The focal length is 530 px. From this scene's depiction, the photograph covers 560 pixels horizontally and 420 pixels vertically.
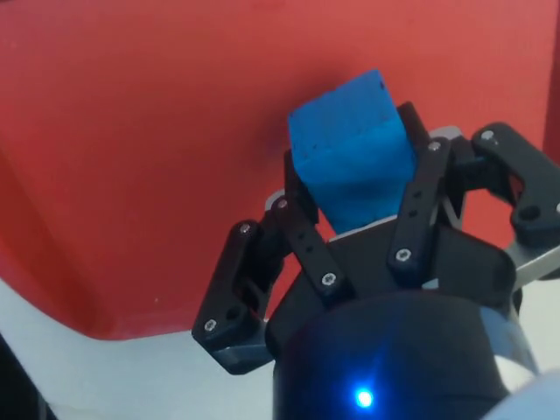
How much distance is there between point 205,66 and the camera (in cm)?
29.4

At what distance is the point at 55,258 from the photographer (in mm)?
362

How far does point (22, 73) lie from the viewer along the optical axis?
29.4 cm

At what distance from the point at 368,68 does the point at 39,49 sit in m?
0.178

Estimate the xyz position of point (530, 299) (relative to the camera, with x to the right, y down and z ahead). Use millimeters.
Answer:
(194, 63, 418)

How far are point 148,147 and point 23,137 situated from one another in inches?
2.84

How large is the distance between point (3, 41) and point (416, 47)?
220 mm

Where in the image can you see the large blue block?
(352,158)

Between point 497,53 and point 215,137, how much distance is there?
0.165 m

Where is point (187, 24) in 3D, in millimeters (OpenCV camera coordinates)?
(-49, -101, 279)

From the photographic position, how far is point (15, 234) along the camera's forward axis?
0.335 metres

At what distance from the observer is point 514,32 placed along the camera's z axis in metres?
0.285

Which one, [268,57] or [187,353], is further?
[187,353]

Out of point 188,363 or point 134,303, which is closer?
point 134,303

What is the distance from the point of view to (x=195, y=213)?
1.173ft

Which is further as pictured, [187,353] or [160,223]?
[187,353]

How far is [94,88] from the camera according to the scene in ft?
0.987

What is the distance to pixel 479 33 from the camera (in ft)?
0.934
